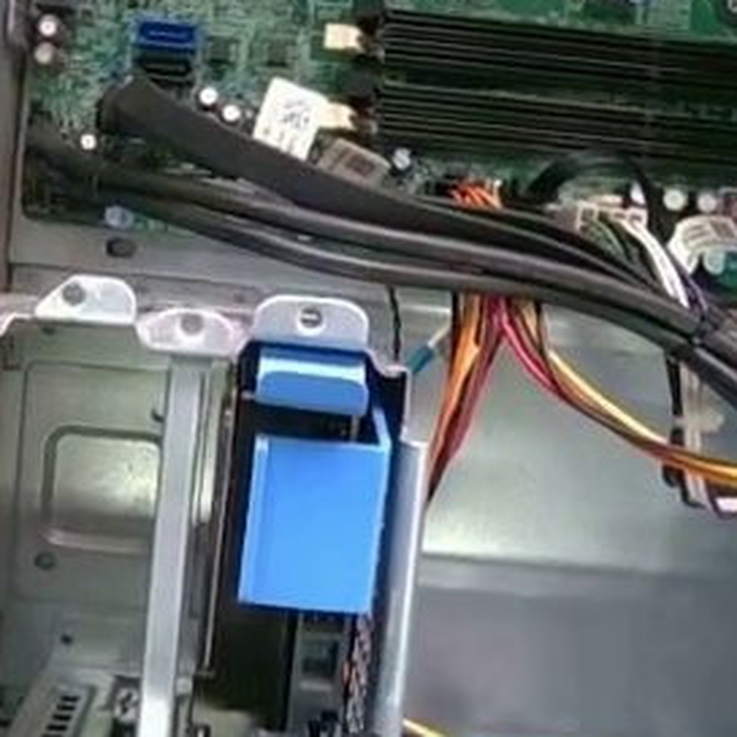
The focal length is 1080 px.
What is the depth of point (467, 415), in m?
0.25
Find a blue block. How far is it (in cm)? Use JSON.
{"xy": [318, 491], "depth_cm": 16.4}
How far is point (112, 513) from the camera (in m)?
0.32
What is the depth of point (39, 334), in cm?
31.6
